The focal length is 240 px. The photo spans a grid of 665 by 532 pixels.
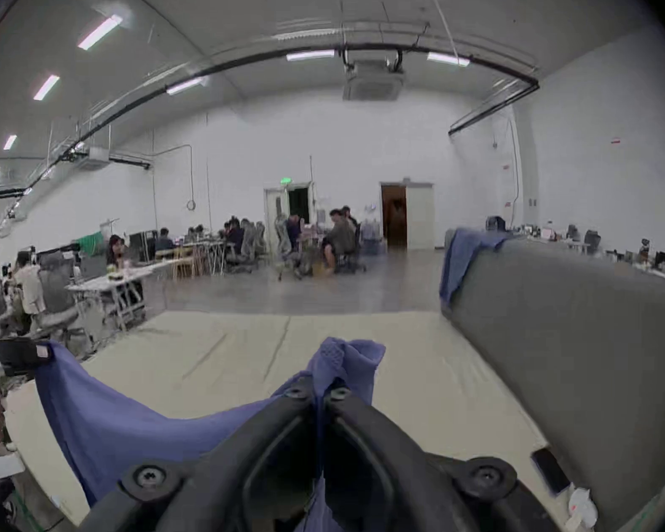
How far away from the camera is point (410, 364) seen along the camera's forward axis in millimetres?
894

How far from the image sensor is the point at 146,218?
7.118 meters

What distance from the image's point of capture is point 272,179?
6.912m

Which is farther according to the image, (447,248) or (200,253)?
(200,253)

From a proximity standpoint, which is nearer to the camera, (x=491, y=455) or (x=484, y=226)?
(x=491, y=455)

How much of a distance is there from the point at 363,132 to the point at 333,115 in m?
1.059

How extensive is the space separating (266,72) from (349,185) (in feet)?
13.604

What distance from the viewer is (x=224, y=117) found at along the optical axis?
6.462 metres

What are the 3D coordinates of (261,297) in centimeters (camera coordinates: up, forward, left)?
(-46.6, 344.2, 105.7)

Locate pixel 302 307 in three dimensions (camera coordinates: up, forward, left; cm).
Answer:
(-53.3, 299.7, 37.6)

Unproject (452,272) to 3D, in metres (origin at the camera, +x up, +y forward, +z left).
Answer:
(-0.029, 1.134, -0.615)

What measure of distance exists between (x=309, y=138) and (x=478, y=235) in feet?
22.794

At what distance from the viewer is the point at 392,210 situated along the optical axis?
7038mm

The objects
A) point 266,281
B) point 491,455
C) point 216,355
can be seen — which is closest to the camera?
point 491,455

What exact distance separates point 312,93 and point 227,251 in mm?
5518

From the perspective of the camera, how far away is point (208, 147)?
21.916 ft

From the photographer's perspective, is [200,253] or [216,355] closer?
[216,355]

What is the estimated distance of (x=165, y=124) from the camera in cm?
642.0

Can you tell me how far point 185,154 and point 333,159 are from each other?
5157 millimetres

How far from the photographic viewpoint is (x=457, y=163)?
21.646ft

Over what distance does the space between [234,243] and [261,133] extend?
13.484 ft

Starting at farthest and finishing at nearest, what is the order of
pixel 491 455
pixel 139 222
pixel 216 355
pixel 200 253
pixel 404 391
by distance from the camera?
pixel 139 222
pixel 200 253
pixel 216 355
pixel 404 391
pixel 491 455

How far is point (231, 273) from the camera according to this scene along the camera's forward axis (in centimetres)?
508.9
